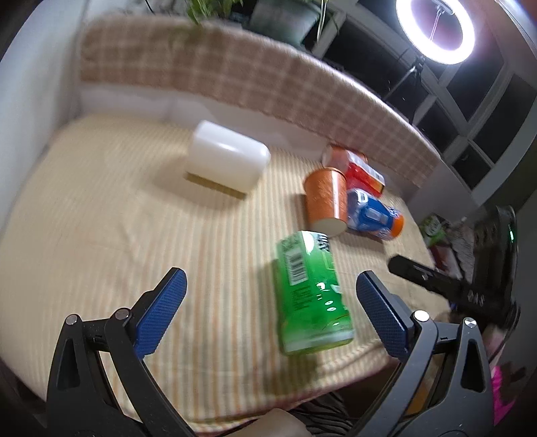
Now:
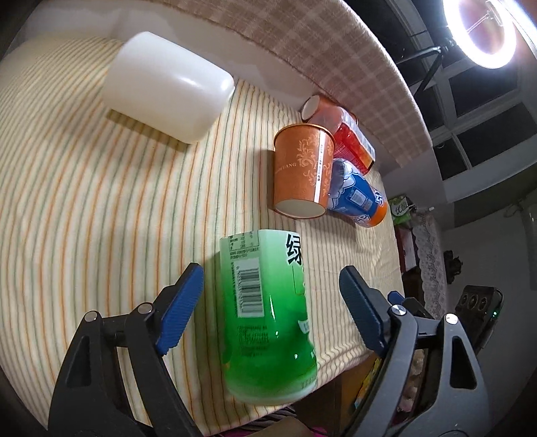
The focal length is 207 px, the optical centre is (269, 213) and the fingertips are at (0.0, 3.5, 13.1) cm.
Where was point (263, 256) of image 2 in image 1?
[302, 246]
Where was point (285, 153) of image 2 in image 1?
[310, 191]
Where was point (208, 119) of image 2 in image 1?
[256, 176]
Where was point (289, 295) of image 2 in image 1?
[323, 268]
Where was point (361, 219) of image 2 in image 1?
[383, 233]
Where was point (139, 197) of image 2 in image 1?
[218, 226]
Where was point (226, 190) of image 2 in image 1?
[275, 220]
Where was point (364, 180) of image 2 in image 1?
[377, 201]
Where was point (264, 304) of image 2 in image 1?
[307, 273]
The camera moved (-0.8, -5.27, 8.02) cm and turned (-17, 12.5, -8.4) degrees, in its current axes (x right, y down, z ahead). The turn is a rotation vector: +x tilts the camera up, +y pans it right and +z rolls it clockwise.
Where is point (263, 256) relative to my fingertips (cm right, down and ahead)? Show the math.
Match in image 1: (302, 246)
Lens distortion: small
Corrected for the turn = (302, 246) rotated by (17, -12.5, 8.4) degrees = (256, 185)
Shift in y = 185 − 256 = -71 px
Pixels from centre = 185 − 213 = -28 px
Depth = (focal length × move down − pixels from centre × move ahead) / shift = (207 × (-5.27) − (-28) × 8.02) / (-71) = (-1090.89 − (-224.56)) / (-71) = -866.33 / (-71) = 12.2 cm
Right of the camera = (x − centre x) × depth / focal length = (263 − 269) × 12.2 / 207 = -0.4 cm
Down from the camera = (y − centre y) × depth / focal length = (256 − 213) × 12.2 / 207 = 2.5 cm
From the fingertips = (right, down, depth) − fingertips = (-0.4, 2.5, 12.2) − (0.0, 3.5, 13.1) = (-0.4, -1.0, -0.9) cm
Would the fingertips close on that exact spot? maybe
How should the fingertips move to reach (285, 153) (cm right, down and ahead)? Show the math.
Match in image 1: (310, 191)
Lens distortion: too large to triangulate
Depth ≈ 20.3 cm
Right of the camera = (x − centre x) × depth / focal length = (285 − 269) × 20.3 / 207 = 1.6 cm
Down from the camera = (y − centre y) × depth / focal length = (153 − 213) × 20.3 / 207 = -5.9 cm
From the fingertips = (right, down, depth) − fingertips = (1.6, -5.9, 20.3) − (0.0, 3.5, 13.1) = (1.6, -9.4, 7.2) cm
Would the fingertips close on that exact spot? no
